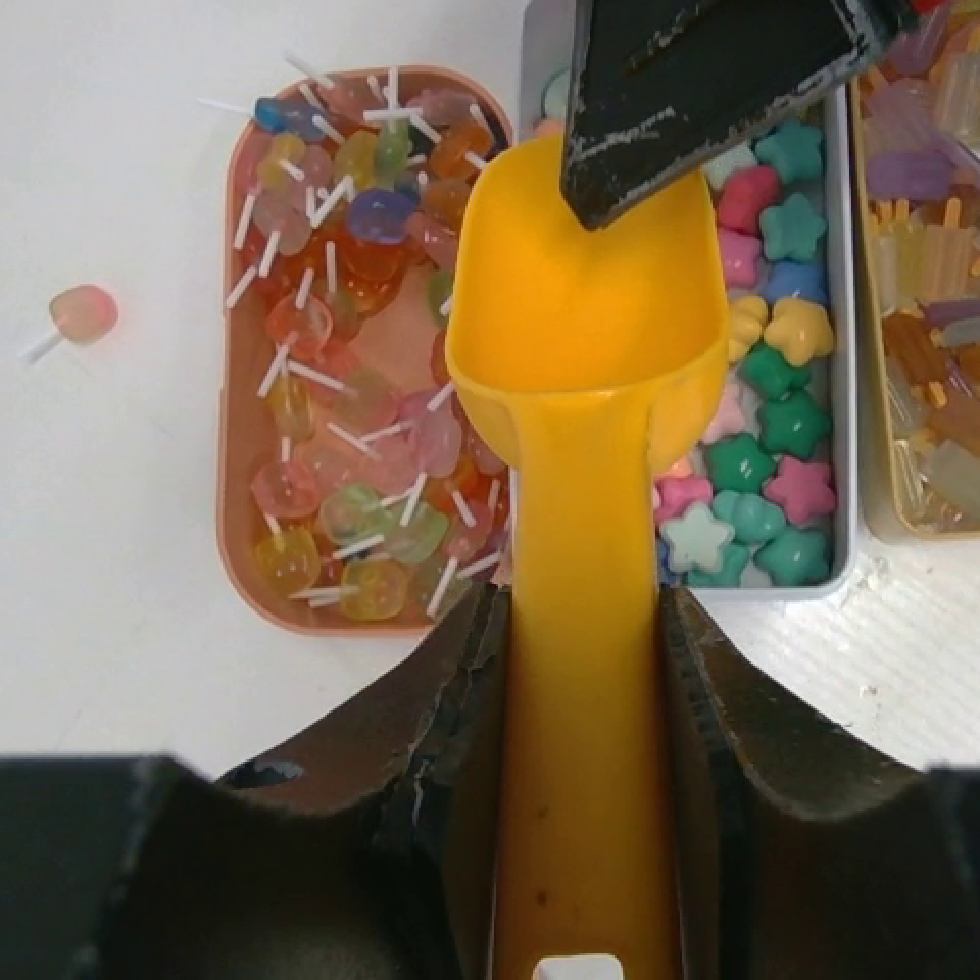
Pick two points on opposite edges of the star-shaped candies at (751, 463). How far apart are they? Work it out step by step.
Actual size ≈ 2.3 cm
Edge pixels: (707, 463), (776, 463)
Size in pixels = 776 - 707 = 69 px
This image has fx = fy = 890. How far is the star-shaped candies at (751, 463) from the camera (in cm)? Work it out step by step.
Depth = focal length * actual size / size in pixels = 890 * 2.3 / 69 = 29.7 cm
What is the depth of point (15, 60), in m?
0.367
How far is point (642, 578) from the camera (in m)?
0.128
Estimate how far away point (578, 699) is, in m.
0.117
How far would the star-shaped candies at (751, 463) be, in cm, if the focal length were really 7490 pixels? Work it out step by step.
Depth = focal length * actual size / size in pixels = 7490 * 2.3 / 69 = 249.7 cm
